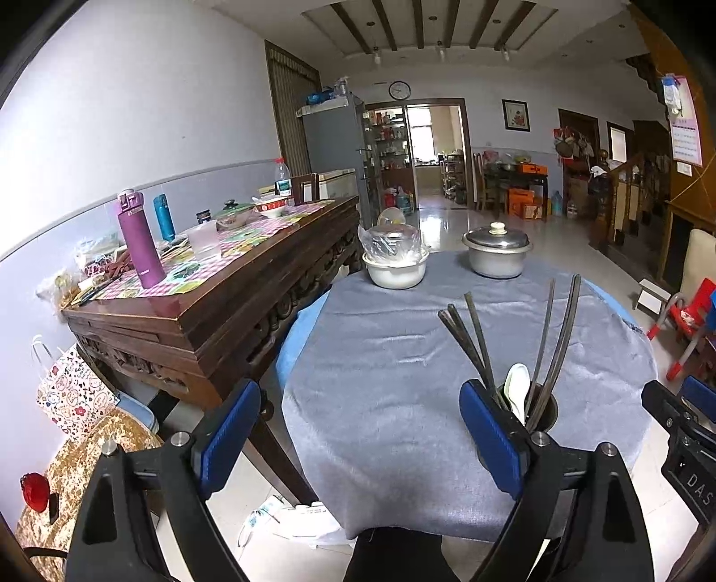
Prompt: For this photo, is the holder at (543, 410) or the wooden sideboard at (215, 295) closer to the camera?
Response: holder

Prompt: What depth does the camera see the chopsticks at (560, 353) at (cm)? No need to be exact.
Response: 23

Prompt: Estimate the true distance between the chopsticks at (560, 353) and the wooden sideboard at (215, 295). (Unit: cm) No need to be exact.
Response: 47

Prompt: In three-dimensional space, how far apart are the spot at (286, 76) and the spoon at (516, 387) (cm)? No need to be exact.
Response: 350

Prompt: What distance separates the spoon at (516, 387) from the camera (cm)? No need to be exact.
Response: 26

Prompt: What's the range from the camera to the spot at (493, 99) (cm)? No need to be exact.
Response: 323

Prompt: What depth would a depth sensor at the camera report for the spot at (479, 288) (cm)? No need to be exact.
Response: 67

